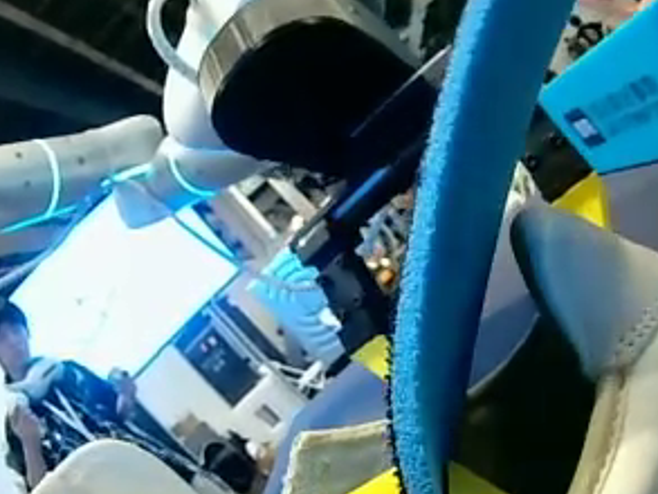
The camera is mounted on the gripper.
Operator: Quick one: depth of the spot at <102, 306>, in millimetres? Tell me briefly.
Robot: The spot at <102, 306> sits 1811 millimeters from the camera.
Operator: closest to cam between the spot at <239, 322> and the spot at <133, 183>? Answer in a sentence.
Robot: Between the spot at <239, 322> and the spot at <133, 183>, the one that comes first in depth is the spot at <133, 183>.
Operator: Judging from the image, how far is the spot at <176, 364> from the spot at <425, 355>, in millimetres? Answer in a sentence.
Robot: As the crow flies, the spot at <176, 364> to the spot at <425, 355> is 4680 millimeters.
Operator: What depth would a depth sensor at the camera report for the spot at <344, 153>, in millimetres? Tell me briefly.
Robot: The depth of the spot at <344, 153> is 202 millimeters.
Operator: Depth check: which is nearer the camera, the spot at <643, 178> or the spot at <425, 355>? Answer in a sentence.
Robot: Comparing the spot at <643, 178> and the spot at <425, 355>, the smaller distance from the camera belongs to the spot at <425, 355>.
Operator: Report the depth value at the spot at <176, 364>. I need it in millimetres. Answer in a sentence.
Robot: The z-distance from the camera to the spot at <176, 364> is 4361 millimeters.
Operator: Next, the distance between the spot at <133, 183> and the spot at <102, 306>. I need it in millimetres. Answer in a sentence.
Robot: The estimated distance from the spot at <102, 306> to the spot at <133, 183> is 1412 millimeters.
